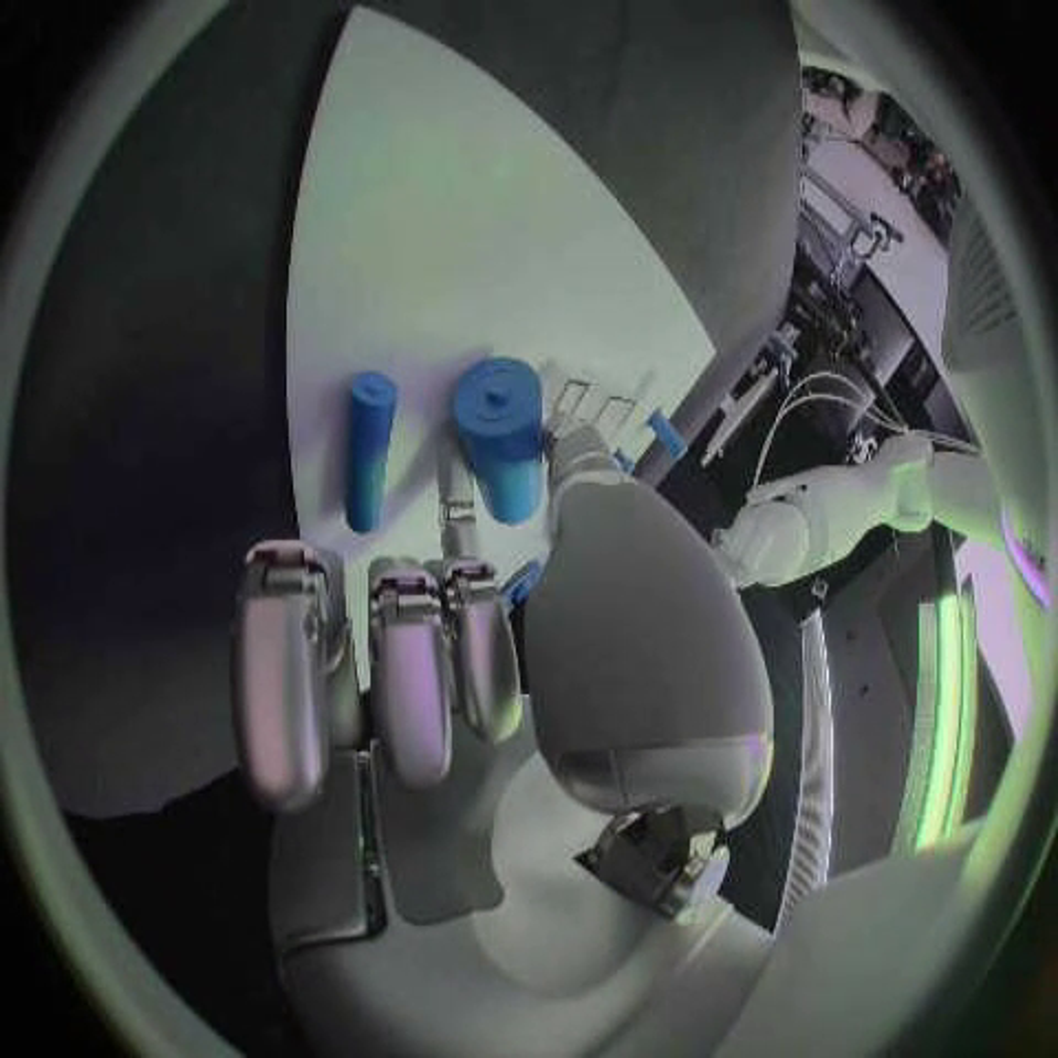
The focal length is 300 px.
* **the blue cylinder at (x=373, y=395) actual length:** 4.8 centimetres
